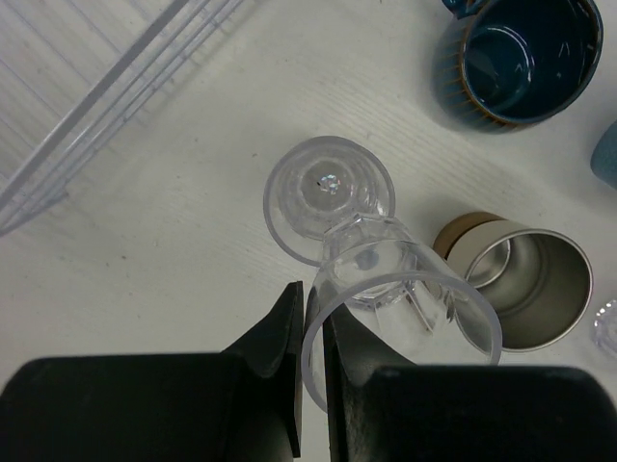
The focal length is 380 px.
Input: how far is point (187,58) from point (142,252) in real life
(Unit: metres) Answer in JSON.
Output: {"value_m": 0.151}
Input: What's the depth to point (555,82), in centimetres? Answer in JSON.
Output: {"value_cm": 22.9}
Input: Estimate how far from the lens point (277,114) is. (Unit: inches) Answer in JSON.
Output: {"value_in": 10.8}
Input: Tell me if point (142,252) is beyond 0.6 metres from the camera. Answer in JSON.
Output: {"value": false}
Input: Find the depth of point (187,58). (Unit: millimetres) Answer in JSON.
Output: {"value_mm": 263}
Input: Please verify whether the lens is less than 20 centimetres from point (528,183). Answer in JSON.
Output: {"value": false}
